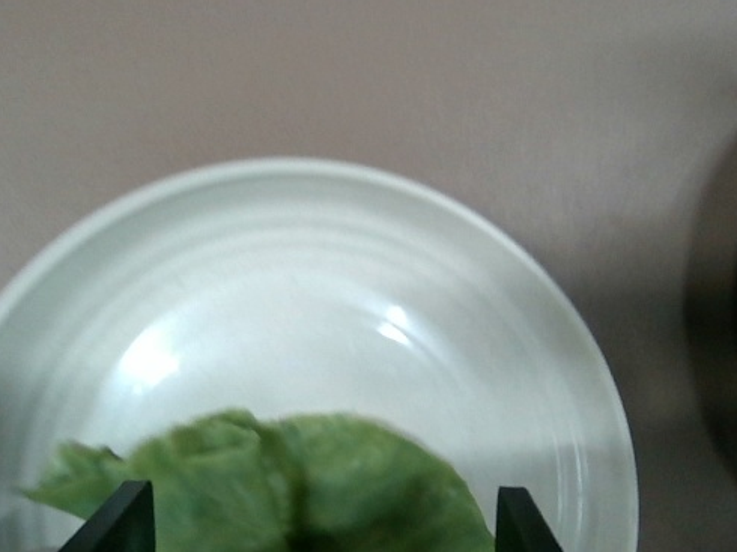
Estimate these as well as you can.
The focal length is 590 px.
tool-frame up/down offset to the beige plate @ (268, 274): 7 cm up
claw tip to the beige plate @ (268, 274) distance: 7 cm
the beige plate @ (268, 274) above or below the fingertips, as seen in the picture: above
